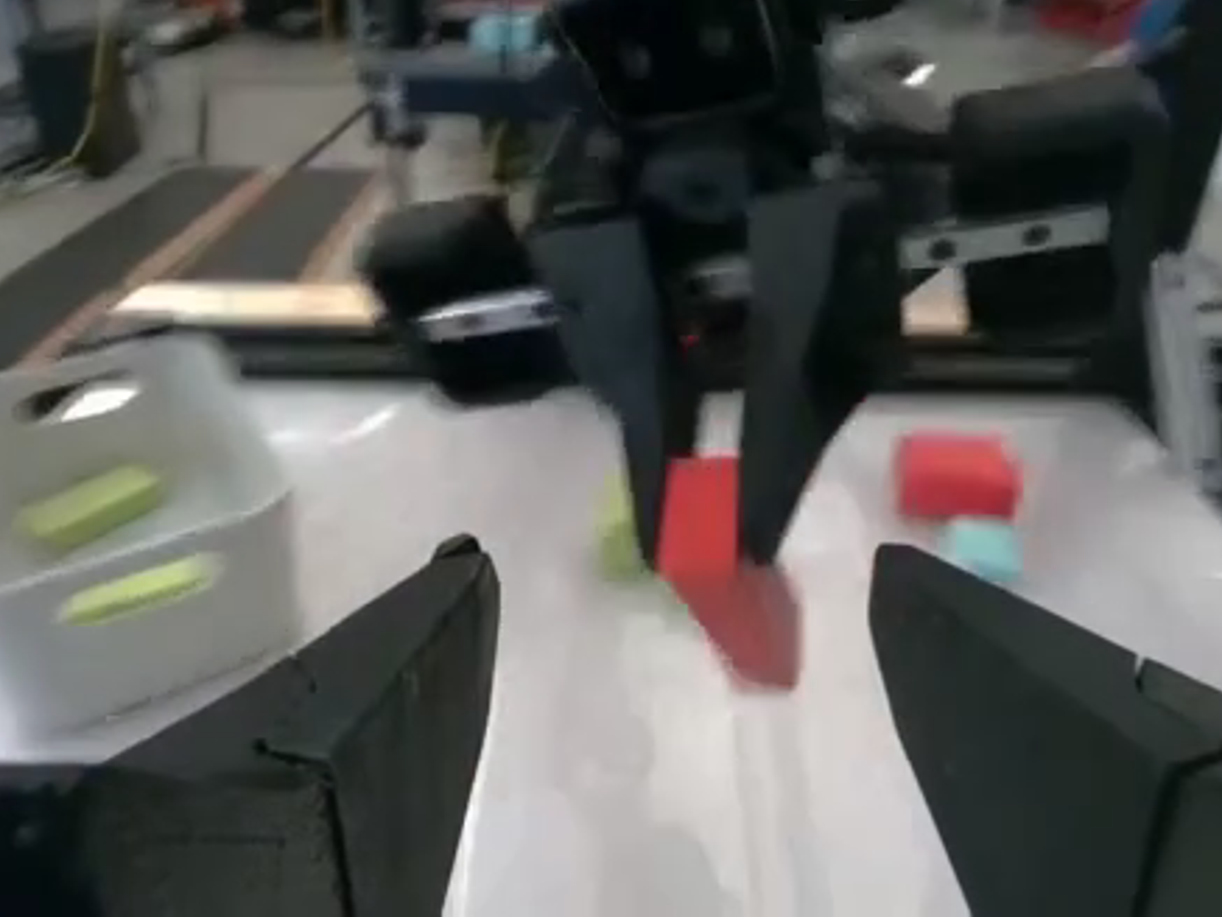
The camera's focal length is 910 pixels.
<question>To slide the red block at (954,468) toward the yellow-green block at (166,582), which way do I push it, right or left, from the camera's view?</question>
<answer>left</answer>
<question>Looking through the camera, which side of the yellow-green block at (166,582) does the red block at (954,468) sit on, right or left?</question>
<answer>right</answer>
